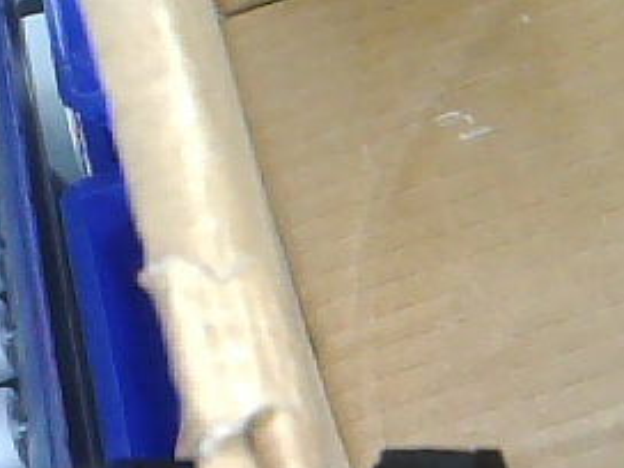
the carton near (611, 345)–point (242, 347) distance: 21.6 centimetres
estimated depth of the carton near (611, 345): 29.9 centimetres
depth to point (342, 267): 31.0 centimetres
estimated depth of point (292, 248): 31.2 centimetres
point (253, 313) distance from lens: 10.3 centimetres
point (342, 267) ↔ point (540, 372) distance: 5.9 centimetres
